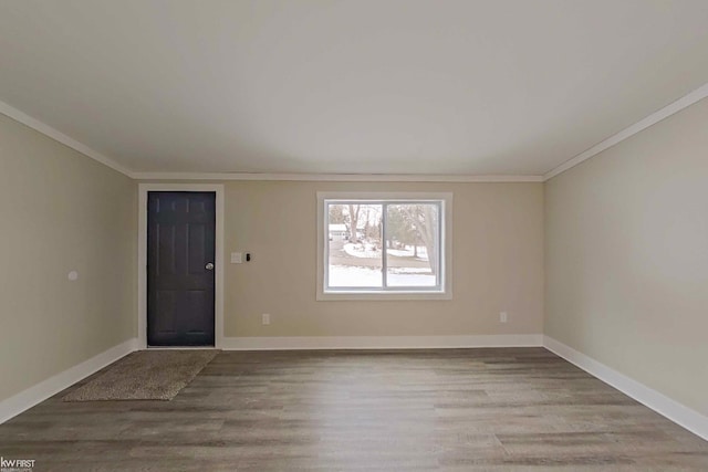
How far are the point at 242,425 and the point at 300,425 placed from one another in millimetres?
413

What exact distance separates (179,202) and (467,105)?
3574 millimetres

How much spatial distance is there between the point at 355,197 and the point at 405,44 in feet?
9.35

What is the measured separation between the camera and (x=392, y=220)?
4.85m

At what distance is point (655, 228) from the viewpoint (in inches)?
117

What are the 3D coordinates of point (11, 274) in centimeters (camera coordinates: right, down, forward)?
(-249, 28, 279)

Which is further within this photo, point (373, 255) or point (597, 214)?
point (373, 255)

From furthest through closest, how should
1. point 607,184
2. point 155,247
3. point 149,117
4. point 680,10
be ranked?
point 155,247, point 607,184, point 149,117, point 680,10

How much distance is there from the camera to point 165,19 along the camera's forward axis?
1.73 meters

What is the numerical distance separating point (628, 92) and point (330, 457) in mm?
2997

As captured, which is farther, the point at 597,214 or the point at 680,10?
the point at 597,214

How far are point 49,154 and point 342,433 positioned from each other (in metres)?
3.21

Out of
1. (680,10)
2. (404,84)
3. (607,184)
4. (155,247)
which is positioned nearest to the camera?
(680,10)

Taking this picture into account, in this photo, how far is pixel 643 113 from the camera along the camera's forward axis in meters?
2.87

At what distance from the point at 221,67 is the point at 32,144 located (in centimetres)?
195

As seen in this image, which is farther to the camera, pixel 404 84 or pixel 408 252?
pixel 408 252

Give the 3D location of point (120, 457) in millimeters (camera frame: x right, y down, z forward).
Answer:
(-1431, 1354, 2346)

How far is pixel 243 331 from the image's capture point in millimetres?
4652

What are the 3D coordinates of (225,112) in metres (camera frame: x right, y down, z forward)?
(-0.92, -0.89, 2.75)

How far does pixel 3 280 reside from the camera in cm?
272

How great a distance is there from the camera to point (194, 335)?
4680mm

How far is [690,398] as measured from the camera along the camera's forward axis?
8.68 feet

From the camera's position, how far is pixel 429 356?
171 inches
